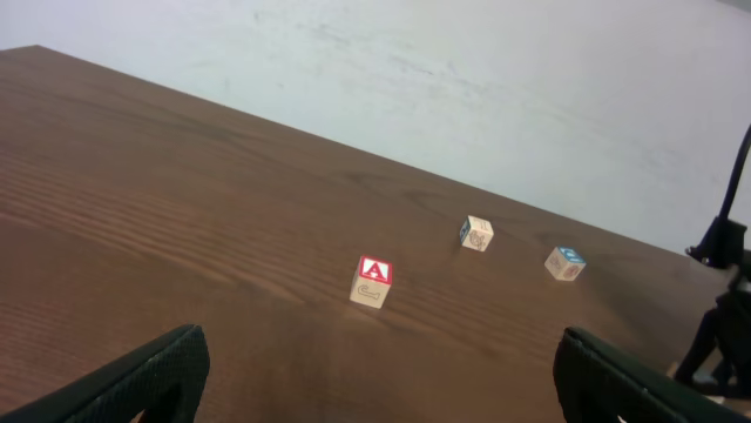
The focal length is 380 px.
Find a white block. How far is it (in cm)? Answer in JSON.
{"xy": [565, 263], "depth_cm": 46.4}
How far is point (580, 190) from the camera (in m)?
0.655
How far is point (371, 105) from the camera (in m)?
0.610
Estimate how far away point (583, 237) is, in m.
0.603
